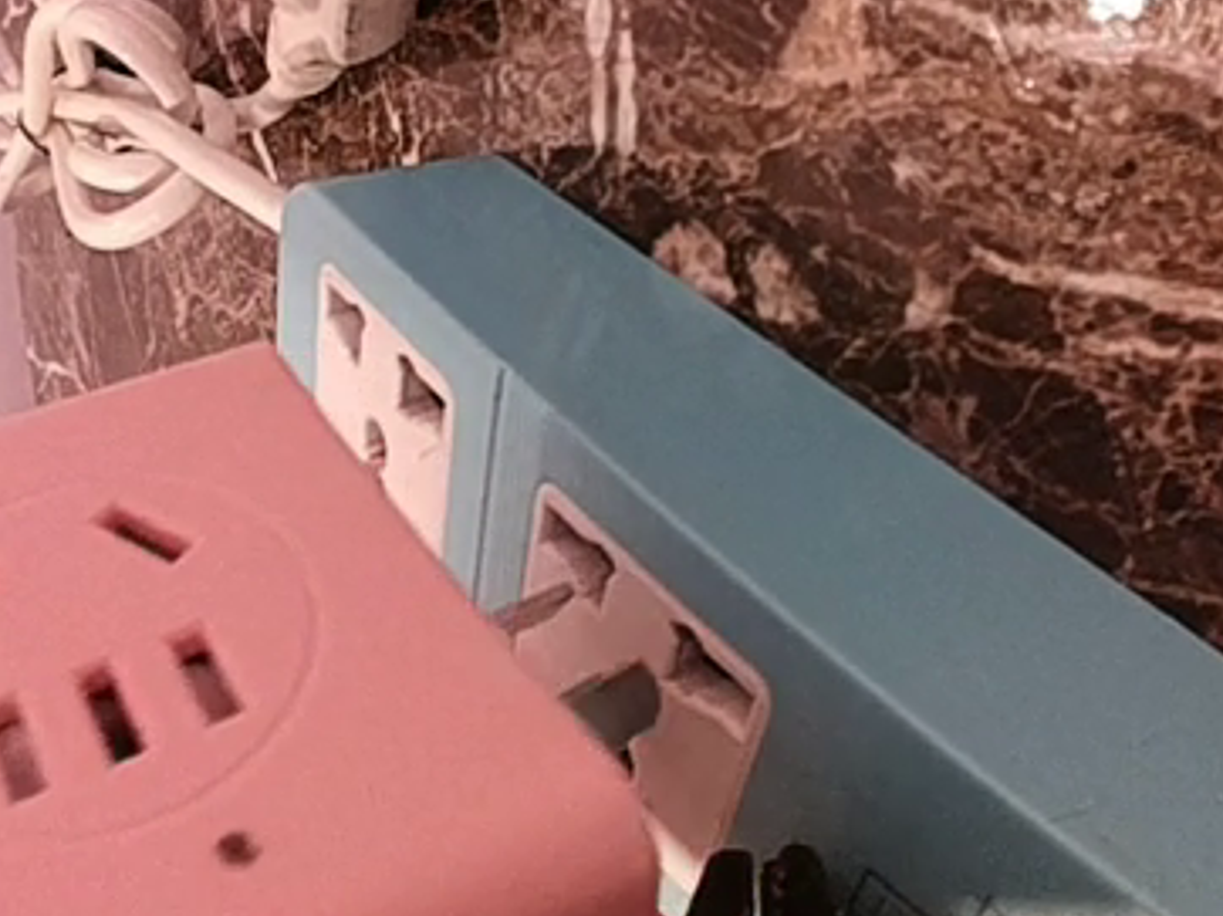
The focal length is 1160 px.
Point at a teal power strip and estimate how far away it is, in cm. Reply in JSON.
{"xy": [1140, 887], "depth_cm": 7.0}
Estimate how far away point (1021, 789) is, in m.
0.078
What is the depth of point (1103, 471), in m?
0.102
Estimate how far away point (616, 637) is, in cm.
10.7
